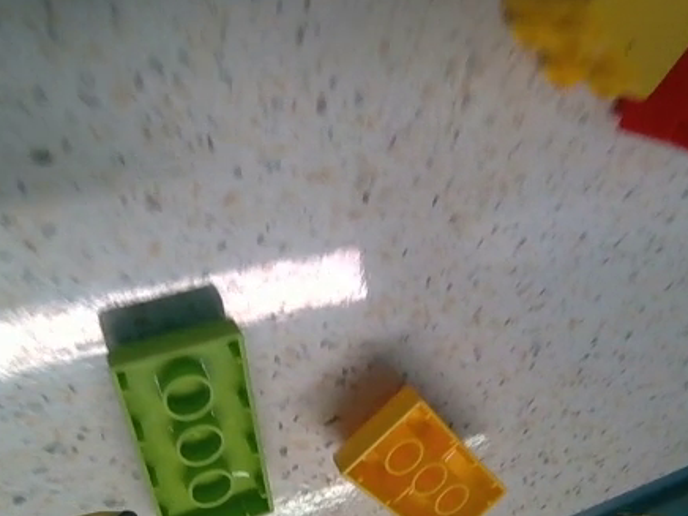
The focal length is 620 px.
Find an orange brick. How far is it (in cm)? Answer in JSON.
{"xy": [420, 467], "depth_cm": 19.1}
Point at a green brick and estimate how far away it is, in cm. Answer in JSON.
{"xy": [193, 433], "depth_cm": 15.9}
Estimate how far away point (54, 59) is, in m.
0.12
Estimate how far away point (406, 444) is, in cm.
18.3
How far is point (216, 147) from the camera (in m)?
0.14
